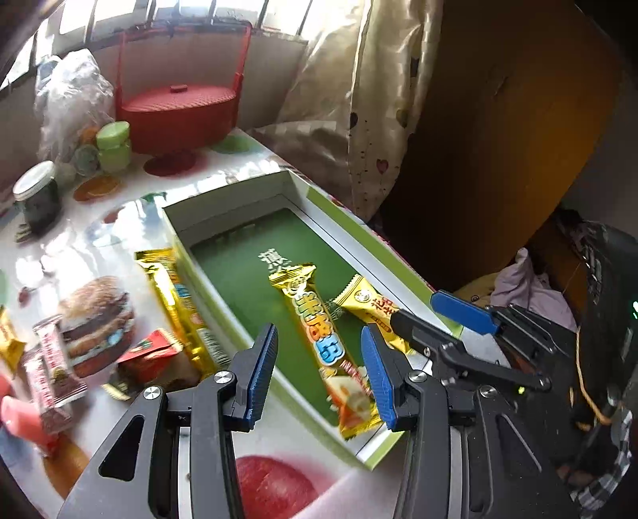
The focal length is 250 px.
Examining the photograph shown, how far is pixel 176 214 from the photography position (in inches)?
7.41

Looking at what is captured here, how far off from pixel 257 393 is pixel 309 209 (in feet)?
0.71

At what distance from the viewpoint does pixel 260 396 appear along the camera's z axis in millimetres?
77

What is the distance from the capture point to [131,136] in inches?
9.70

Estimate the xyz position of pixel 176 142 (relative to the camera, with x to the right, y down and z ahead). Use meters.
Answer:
(-0.211, -0.188, 0.287)

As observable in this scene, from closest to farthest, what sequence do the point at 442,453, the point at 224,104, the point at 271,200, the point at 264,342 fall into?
the point at 442,453 < the point at 264,342 < the point at 271,200 < the point at 224,104

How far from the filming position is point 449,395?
2.62 inches

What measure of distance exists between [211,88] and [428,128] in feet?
2.02

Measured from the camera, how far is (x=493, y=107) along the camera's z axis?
491mm

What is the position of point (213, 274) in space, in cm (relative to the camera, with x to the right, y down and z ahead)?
(-8.6, 0.5, 19.0)

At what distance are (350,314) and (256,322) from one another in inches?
3.07

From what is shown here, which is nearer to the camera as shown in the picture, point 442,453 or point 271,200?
point 442,453

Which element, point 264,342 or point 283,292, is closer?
point 264,342

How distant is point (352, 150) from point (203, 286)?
52.6cm

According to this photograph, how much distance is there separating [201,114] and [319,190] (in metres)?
0.23

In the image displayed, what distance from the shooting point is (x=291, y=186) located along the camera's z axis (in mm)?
266

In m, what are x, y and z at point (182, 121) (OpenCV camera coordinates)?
(-0.195, -0.211, 0.269)

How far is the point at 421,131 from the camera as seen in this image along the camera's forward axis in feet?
2.01

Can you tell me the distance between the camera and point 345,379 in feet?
0.47

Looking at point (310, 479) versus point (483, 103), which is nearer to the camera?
point (310, 479)

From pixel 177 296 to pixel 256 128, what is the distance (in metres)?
0.61

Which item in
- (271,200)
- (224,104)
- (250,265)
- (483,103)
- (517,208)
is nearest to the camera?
(250,265)

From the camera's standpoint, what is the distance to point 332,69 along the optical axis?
0.51 m
